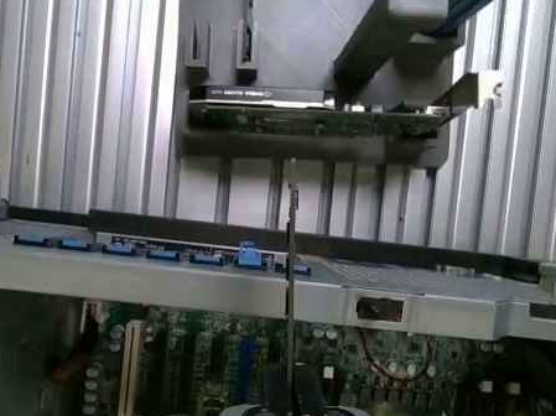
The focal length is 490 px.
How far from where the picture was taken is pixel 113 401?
34.8cm

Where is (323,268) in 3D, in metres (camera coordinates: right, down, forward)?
(0.027, 0.036, 0.289)

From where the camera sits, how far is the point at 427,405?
14.34 inches

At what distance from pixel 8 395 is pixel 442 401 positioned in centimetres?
29.9

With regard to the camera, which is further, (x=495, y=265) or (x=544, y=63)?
(x=544, y=63)

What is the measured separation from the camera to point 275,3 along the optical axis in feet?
1.213

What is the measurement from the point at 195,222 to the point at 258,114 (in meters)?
0.097

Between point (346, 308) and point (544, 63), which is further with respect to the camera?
point (544, 63)

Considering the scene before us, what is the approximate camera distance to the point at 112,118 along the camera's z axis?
0.365 m

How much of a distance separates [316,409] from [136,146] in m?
0.294

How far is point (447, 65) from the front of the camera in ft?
1.249

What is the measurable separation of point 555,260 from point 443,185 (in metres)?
0.108

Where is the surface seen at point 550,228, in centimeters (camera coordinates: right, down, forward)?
(21.4, 1.7, 39.4)

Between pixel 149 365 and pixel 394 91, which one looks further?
pixel 394 91

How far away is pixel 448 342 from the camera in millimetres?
368

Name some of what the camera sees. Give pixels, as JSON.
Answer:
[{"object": "ram", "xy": [294, 270]}]

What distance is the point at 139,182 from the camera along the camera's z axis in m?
0.367

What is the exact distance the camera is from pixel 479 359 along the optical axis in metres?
0.368
